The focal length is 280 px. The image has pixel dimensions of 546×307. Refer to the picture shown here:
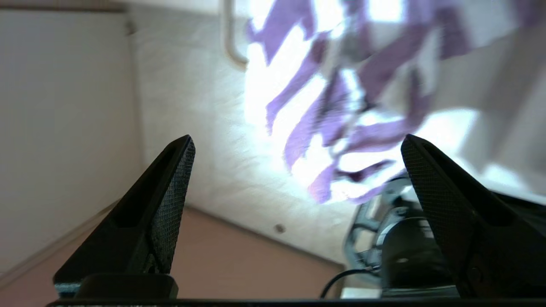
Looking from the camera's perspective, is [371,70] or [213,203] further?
[213,203]

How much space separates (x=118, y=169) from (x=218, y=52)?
2.663 feet

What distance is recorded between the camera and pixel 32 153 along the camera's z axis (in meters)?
1.054

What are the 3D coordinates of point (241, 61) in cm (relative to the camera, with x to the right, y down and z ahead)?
(-3.6, -11.1, 32.3)

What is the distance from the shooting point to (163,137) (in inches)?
58.78

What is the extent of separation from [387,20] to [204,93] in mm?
1182

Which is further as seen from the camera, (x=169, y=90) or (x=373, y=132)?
(x=169, y=90)

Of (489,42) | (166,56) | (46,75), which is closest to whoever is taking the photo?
(489,42)

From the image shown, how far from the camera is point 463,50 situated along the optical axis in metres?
0.211

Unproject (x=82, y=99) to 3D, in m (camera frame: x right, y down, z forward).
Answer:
(-0.805, -0.242, 1.175)

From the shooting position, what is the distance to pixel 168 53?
1287 mm

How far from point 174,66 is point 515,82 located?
4.334 ft

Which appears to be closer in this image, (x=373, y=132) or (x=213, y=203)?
(x=373, y=132)

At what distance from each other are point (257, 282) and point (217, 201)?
1.561 ft

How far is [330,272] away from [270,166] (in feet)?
1.939

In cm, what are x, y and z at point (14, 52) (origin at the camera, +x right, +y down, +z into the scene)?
(-85.5, -34.7, 92.2)

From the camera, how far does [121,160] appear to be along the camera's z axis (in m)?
1.452

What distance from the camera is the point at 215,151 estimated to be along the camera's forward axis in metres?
1.394

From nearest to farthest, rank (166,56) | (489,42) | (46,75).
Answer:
1. (489,42)
2. (46,75)
3. (166,56)

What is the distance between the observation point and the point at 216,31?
115.8 cm

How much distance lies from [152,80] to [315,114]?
1.348 metres

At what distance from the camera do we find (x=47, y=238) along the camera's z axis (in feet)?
3.982

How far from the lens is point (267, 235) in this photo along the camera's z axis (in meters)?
1.472
